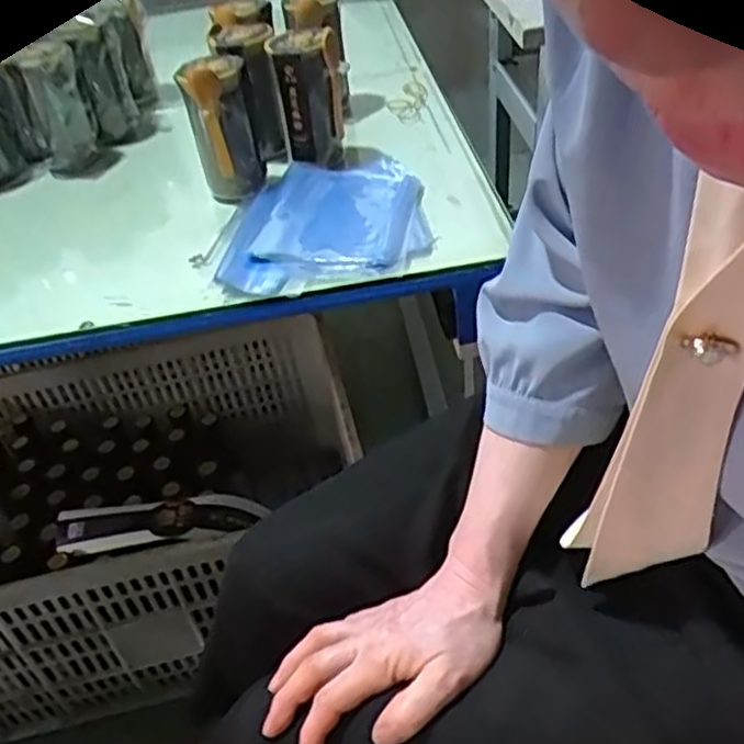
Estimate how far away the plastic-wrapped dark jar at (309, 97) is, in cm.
82.2
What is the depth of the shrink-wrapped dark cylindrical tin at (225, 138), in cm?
78.9
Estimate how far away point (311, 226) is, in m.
0.739
